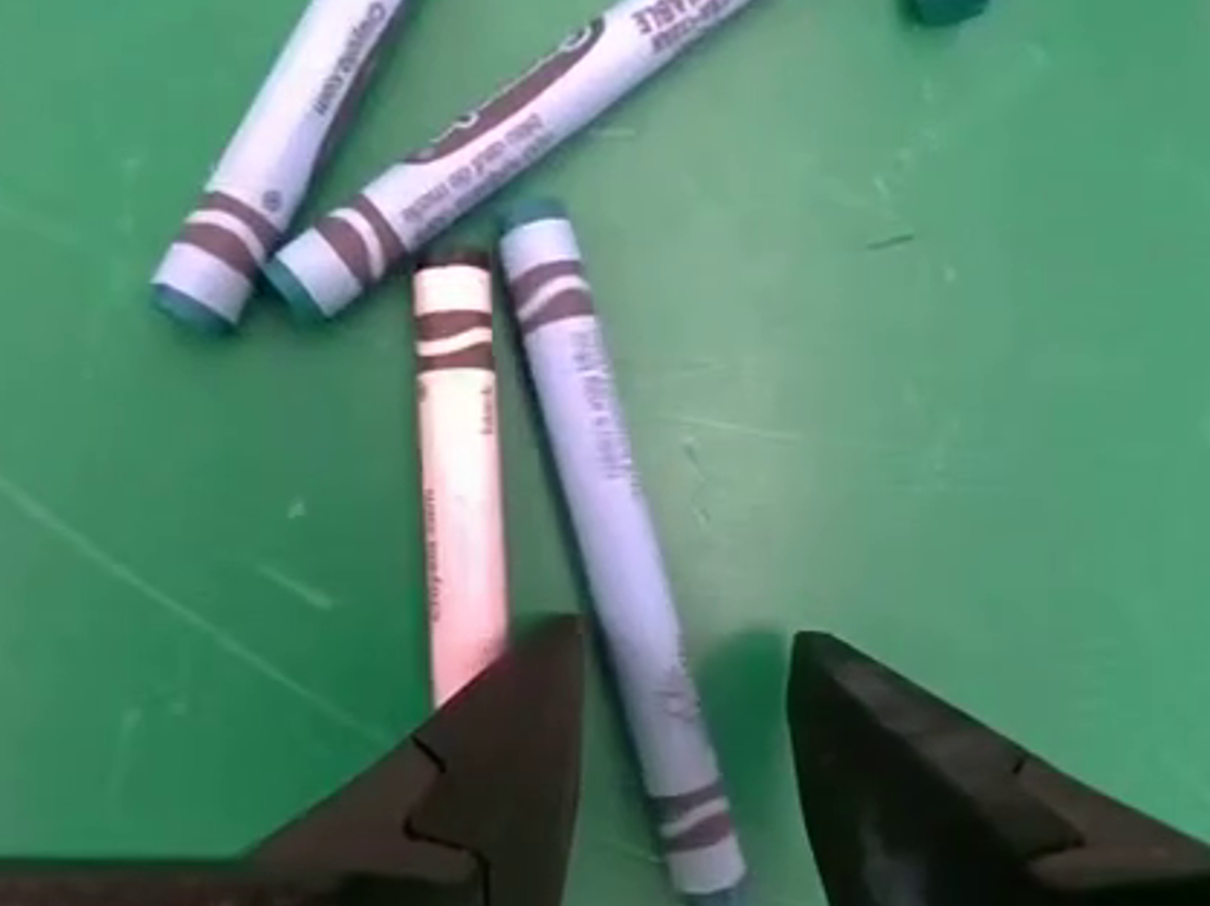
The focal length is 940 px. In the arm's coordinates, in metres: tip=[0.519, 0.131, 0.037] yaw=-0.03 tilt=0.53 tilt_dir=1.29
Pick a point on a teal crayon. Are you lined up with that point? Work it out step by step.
Teal crayon: pixel (620, 577)
Where the gripper would land: (681, 669)
Gap right in the image ≈ -0.008 m
Gap up in the image ≈ 0.011 m
Image right, in the arm's axes = (cos(yaw), sin(yaw)) = (cos(-0.03), sin(-0.03)) = (1.000, -0.030)
Image up, in the arm's axes = (-sin(yaw), cos(yaw)) = (0.030, 1.000)
Move = gap right · image right + gap up · image up = -0.008 · (1.000, -0.030) + 0.011 · (0.030, 1.000) = (-0.008, 0.011) m
Goal = tip + move = (0.519, 0.131) + (-0.008, 0.011) = (0.511, 0.142) m
Distance to move = √((-0.008)² + 0.011²) = 0.014 m
Lined up (within 0.02 m)? 0.014 < 0.02, so yes
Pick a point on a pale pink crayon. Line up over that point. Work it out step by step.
Pale pink crayon: pixel (455, 470)
Where the gripper would land: (681, 669)
Gap right in the image ≈ -0.027 m
Gap up in the image ≈ 0.022 m
Image right, in the arm's axes = (cos(yaw), sin(yaw)) = (cos(-0.03), sin(-0.03)) = (1.000, -0.030)
Image up, in the arm's axes = (-sin(yaw), cos(yaw)) = (0.030, 1.000)
Move = gap right · image right + gap up · image up = -0.027 · (1.000, -0.030) + 0.022 · (0.030, 1.000) = (-0.026, 0.023) m
Goal = tip + move = (0.519, 0.131) + (-0.026, 0.023) = (0.493, 0.154) m
Distance to move = √((-0.026)² + 0.023²) = 0.035 m
Lined up before the move (within 0.02 m)? 0.035 ≥ 0.02, so no
